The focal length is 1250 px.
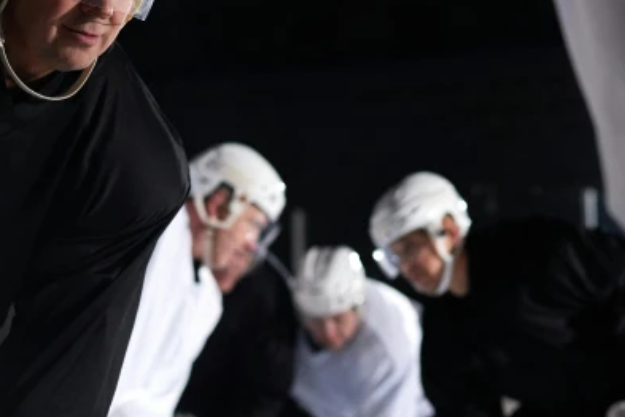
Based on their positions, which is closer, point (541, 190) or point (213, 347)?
point (213, 347)

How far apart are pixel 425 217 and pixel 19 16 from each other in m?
2.47

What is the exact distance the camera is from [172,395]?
3.66 meters

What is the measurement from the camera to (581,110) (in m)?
7.14

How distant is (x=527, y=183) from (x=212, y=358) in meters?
2.98

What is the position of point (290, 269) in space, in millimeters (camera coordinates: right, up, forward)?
(-120, -336, 6954)

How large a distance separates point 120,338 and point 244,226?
7.32ft

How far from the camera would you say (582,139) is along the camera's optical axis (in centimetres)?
706

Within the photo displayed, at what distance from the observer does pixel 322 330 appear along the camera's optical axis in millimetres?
4995

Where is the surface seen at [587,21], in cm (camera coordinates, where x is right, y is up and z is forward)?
(13, 9, 60)

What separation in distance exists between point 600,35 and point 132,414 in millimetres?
2980

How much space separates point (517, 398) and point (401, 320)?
1.33m

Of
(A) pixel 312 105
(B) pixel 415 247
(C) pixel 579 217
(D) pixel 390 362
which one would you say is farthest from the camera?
(A) pixel 312 105

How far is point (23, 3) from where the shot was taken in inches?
67.7

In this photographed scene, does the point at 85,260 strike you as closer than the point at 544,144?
Yes

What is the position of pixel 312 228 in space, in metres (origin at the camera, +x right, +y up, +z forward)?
(0.00, -0.11, 7.24)

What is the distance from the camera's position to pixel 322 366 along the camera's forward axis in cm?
521

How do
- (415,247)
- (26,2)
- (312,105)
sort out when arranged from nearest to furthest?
(26,2) < (415,247) < (312,105)

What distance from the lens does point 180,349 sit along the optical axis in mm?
3669

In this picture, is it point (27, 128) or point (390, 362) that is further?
point (390, 362)

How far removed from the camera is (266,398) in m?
4.74

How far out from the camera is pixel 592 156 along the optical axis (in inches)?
274

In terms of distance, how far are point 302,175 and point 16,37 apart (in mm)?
5887
